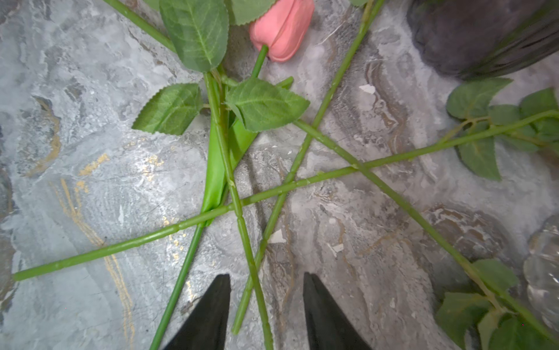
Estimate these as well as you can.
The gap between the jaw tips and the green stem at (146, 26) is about 7 inches.
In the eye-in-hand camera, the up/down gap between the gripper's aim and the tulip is 4 inches up.
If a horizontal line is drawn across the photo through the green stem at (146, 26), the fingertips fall below it.
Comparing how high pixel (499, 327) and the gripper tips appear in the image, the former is lower.
